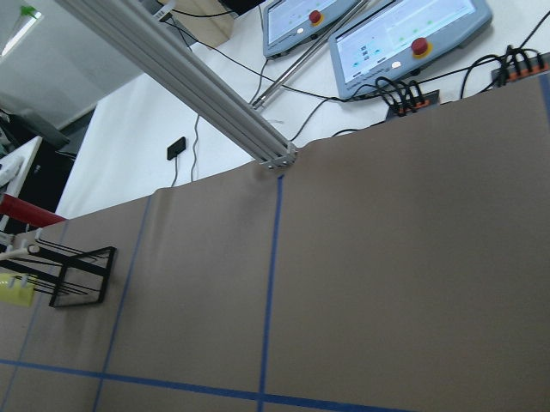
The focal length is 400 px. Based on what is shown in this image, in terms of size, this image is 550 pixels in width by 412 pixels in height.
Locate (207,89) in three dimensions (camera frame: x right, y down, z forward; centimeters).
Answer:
(-9.4, -15.9, 54.9)

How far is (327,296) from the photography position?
0.546 metres

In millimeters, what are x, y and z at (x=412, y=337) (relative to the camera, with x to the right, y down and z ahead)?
(158, 154, 456)

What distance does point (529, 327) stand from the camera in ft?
1.286

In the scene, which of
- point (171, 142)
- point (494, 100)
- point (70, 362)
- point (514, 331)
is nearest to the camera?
point (514, 331)

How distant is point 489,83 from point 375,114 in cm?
20.7

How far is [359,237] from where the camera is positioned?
0.555 m

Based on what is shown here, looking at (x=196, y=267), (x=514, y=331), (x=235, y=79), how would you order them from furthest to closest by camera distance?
(x=235, y=79) > (x=196, y=267) > (x=514, y=331)

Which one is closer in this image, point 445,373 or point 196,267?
point 445,373

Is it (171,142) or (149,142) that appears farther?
(149,142)

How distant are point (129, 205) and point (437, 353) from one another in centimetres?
81.7

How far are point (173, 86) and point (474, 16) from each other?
0.528 meters

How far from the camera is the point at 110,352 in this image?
802mm

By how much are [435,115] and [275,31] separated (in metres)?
0.662

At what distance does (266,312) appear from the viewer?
599 millimetres

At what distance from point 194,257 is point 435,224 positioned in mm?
449

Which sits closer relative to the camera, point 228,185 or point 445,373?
point 445,373

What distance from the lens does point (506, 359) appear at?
1.289 ft

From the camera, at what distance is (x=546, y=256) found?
1.342 feet

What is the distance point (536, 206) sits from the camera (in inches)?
17.10

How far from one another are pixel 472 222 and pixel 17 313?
1.241m

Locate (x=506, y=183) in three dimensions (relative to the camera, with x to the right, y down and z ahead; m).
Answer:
(0.271, -0.025, 0.464)

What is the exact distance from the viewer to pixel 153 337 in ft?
2.424
